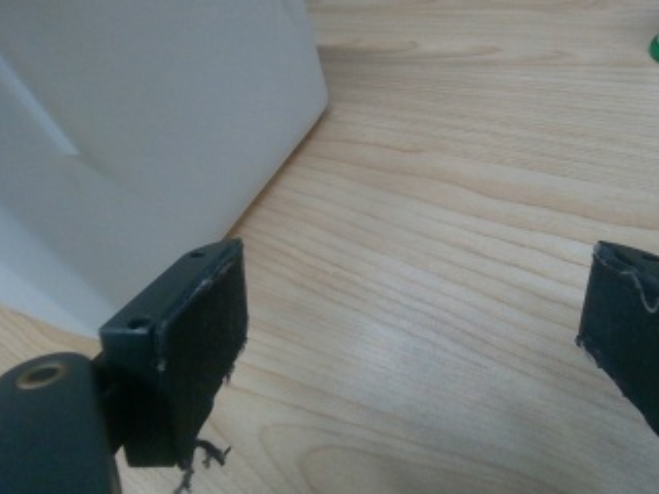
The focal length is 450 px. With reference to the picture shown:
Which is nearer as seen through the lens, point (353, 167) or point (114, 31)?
point (114, 31)

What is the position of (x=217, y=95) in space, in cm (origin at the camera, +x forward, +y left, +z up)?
(16.5, 4.0, 5.4)

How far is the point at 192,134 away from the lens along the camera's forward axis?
0.521ft

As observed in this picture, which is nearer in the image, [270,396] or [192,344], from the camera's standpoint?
[192,344]

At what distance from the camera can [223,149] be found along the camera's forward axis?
17.3 cm

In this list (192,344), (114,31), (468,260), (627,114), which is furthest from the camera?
(627,114)

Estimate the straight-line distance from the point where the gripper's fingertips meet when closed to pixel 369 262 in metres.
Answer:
0.051

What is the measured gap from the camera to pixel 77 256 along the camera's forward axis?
0.133 m

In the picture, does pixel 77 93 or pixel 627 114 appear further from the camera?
pixel 627 114

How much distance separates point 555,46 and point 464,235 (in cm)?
14.2

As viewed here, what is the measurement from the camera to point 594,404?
11.0cm

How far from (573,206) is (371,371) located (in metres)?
0.093

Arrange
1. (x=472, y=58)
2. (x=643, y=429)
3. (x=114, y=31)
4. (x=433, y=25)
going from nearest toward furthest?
1. (x=643, y=429)
2. (x=114, y=31)
3. (x=472, y=58)
4. (x=433, y=25)

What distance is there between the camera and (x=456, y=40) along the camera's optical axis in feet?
0.843

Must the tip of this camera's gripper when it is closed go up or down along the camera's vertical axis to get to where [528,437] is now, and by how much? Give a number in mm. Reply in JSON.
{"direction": "down", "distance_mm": 40}

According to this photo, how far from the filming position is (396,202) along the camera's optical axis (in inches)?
7.01

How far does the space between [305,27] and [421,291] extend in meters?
0.129

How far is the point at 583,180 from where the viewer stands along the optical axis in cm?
16.0

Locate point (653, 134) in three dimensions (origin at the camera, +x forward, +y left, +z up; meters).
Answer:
(0.166, -0.129, 0.045)

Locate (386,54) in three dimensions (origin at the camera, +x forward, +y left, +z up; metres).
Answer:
(0.264, -0.034, 0.115)

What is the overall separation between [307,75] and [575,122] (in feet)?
0.396

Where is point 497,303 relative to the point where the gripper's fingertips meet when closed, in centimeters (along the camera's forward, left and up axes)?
(2.6, -3.4, -0.9)

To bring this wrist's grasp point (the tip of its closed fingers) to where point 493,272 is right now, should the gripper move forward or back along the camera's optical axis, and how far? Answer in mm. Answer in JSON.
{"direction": "forward", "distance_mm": 33}

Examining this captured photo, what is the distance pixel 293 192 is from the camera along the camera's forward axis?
0.199 m

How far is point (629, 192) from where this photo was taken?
0.495ft

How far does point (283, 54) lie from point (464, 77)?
98 millimetres

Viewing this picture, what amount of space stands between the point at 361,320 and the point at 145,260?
7.4cm
